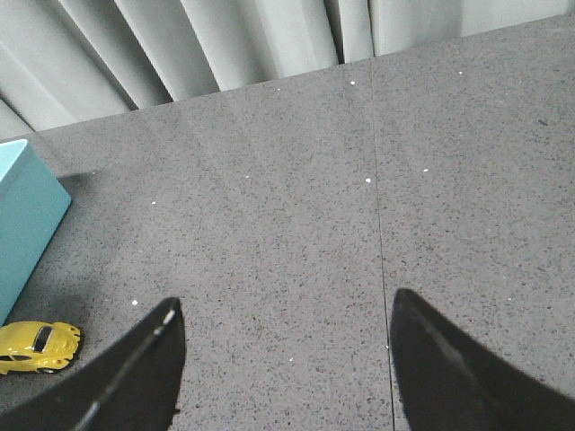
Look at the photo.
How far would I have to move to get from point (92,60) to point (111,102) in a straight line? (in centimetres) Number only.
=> 7.1
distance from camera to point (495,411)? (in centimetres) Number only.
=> 6.3
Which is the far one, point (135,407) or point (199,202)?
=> point (199,202)
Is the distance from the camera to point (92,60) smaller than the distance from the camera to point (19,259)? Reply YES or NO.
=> NO
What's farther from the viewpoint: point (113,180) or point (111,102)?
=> point (111,102)
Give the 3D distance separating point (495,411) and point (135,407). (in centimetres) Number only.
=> 5.9
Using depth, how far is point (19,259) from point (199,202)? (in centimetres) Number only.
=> 21.5
